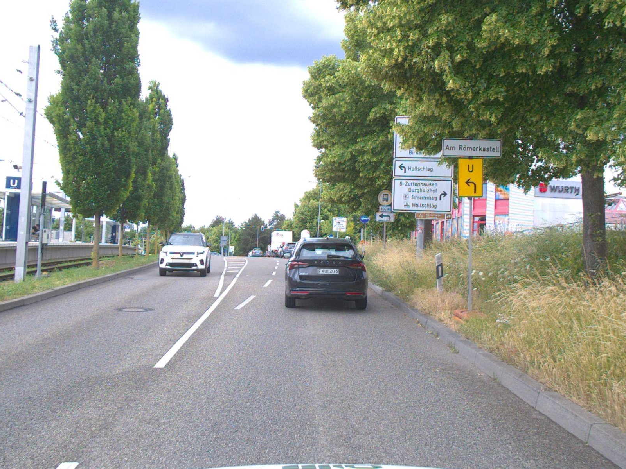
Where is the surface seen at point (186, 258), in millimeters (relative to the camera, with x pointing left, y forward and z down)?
(4786, 23695, 856)

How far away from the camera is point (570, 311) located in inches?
252

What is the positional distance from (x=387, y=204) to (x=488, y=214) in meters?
34.5

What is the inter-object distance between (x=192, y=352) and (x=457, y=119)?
735 cm

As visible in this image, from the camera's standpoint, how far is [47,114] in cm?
2496

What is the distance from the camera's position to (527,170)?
38.9 ft

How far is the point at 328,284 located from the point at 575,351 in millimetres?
6723

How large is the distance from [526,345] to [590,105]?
4944 mm

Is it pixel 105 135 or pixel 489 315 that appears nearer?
pixel 489 315

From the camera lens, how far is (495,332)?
8499 millimetres

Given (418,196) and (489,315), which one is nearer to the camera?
(489,315)

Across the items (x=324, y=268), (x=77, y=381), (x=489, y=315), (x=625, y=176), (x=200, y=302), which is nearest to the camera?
(x=77, y=381)

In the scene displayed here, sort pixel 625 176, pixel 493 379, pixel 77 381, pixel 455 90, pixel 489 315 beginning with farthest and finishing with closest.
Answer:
pixel 455 90 > pixel 489 315 > pixel 625 176 > pixel 493 379 > pixel 77 381

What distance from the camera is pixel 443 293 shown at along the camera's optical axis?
480 inches

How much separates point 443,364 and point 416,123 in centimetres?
759

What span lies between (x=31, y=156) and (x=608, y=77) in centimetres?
1796

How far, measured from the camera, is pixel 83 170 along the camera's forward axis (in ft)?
80.1

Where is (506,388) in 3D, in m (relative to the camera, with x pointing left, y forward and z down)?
(-1.99, 6.58, 1.52)

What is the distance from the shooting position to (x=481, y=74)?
33.3 ft

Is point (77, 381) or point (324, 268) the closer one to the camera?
point (77, 381)

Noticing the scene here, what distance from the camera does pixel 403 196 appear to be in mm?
21656

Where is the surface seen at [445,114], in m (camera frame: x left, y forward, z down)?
(-2.32, 11.14, -2.01)

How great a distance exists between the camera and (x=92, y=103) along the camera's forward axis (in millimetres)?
24044
